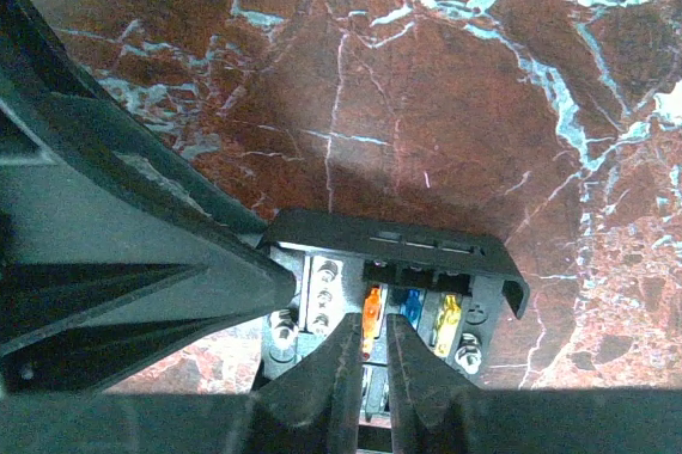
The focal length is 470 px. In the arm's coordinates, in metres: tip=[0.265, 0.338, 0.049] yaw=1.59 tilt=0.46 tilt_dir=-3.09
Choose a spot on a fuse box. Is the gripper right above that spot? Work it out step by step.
Fuse box: pixel (387, 231)
Spot straight below the gripper: (361, 305)
Offset right in the image ≈ 0.008 m
Offset up in the image ≈ 0.022 m
Image right, in the arm's axes = (cos(yaw), sin(yaw)) = (cos(1.59), sin(1.59)) = (-0.019, 1.000)
Image up, in the arm's axes = (-sin(yaw), cos(yaw)) = (-1.000, -0.019)
Move = offset right · image right + offset up · image up = 0.008 · (-0.019, 1.000) + 0.022 · (-1.000, -0.019) = (-0.022, 0.008) m
Goal = tip + move = (0.265, 0.338) + (-0.022, 0.008) = (0.243, 0.346) m
Length of the move = √((-0.022)² + 0.008²) = 0.023 m
Lined up (within 0.02 m)? 0.023 ≥ 0.02, so no
